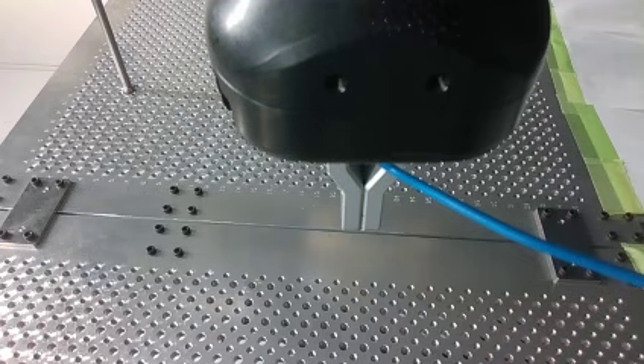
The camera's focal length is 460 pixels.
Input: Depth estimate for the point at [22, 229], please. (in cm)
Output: 52.7 cm
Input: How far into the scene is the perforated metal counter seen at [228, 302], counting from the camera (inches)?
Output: 19.1 in
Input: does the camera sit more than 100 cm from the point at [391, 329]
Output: No
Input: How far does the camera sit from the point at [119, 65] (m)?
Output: 0.667 m
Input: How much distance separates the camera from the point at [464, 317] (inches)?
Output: 18.8 in
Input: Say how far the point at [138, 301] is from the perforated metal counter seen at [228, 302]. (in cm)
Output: 9.1 cm
